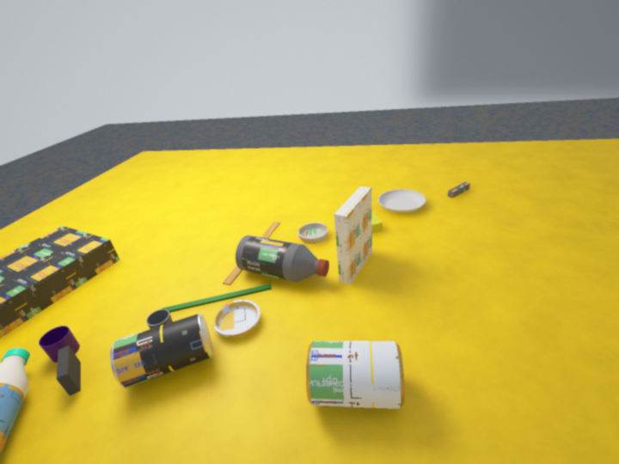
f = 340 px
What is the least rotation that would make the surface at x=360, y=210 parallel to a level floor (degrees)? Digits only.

90

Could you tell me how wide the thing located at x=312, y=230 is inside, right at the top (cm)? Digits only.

6.1

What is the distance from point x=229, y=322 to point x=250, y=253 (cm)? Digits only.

13.0

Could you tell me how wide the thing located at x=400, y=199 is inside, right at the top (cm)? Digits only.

10.7

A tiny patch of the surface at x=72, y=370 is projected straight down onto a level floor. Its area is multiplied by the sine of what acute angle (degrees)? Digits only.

0

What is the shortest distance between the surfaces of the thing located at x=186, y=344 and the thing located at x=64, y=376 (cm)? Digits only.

6.3

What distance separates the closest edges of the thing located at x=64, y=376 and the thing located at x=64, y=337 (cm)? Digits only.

1.9

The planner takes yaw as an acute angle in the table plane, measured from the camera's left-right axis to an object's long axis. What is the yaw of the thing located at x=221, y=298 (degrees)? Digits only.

13

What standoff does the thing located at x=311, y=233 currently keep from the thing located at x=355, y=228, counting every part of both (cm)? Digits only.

8.4

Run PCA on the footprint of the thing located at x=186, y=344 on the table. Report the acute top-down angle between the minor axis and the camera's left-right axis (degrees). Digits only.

73

